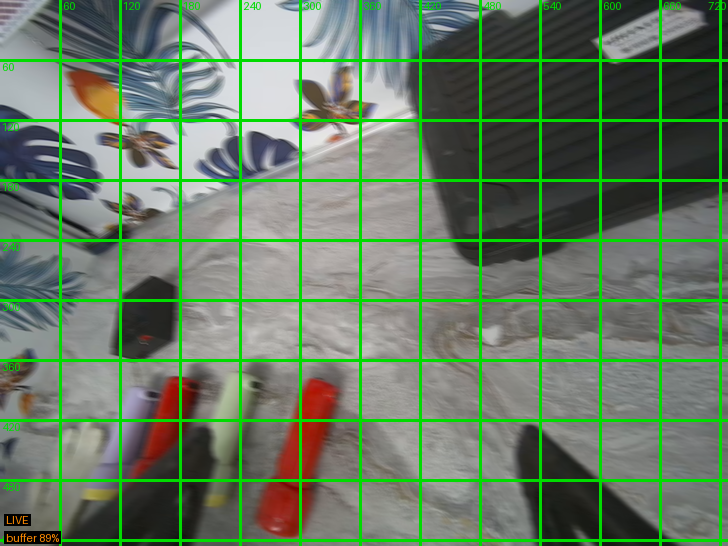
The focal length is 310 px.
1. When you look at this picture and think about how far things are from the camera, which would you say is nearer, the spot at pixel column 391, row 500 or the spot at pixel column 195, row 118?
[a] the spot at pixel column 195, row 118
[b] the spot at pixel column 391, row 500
b
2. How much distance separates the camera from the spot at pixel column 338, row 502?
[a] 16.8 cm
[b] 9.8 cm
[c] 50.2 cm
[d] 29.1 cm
d
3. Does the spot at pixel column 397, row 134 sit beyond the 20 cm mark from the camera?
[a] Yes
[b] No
a
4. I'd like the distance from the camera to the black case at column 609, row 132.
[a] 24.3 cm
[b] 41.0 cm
a
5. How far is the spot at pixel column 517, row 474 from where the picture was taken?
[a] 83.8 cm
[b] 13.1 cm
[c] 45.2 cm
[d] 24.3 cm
d
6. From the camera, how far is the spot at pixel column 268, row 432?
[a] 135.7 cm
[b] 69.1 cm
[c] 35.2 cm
c
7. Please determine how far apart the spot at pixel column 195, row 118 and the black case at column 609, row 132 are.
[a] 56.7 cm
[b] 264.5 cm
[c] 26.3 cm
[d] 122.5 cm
a
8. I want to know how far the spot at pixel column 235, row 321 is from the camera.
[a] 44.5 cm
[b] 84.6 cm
a
